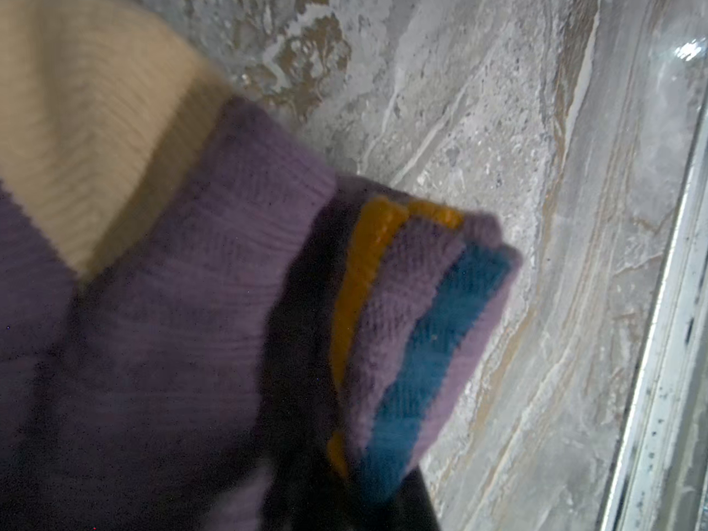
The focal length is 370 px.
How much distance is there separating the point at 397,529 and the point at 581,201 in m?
0.13

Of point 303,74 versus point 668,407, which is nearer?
point 303,74

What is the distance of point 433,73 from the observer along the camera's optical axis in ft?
0.34

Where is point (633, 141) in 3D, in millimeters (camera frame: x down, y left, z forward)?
(-50, -122, 153)

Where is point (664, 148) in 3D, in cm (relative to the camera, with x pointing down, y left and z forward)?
(-5.1, -14.5, 16.5)

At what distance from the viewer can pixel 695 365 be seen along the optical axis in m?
0.20

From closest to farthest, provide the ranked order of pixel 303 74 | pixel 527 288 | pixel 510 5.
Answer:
pixel 303 74 < pixel 510 5 < pixel 527 288

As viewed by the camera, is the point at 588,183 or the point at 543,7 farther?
the point at 588,183

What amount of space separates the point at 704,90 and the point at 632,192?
0.251 feet

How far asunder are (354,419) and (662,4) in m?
0.20

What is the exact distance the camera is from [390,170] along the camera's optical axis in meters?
0.10

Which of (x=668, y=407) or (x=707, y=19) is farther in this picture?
(x=668, y=407)

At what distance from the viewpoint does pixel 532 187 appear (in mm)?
128

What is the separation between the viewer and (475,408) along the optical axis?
130mm

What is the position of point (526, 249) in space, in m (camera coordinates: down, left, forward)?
(-0.006, -0.062, 0.131)

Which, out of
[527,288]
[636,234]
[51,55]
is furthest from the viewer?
[636,234]

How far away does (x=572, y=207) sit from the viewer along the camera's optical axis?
5.50 inches

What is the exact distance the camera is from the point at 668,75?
0.16 metres

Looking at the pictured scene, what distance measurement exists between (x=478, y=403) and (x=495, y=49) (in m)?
0.11

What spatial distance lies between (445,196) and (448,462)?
8.4 cm

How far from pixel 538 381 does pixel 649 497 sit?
0.13m

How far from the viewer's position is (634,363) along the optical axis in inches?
6.98

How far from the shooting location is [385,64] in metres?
0.10
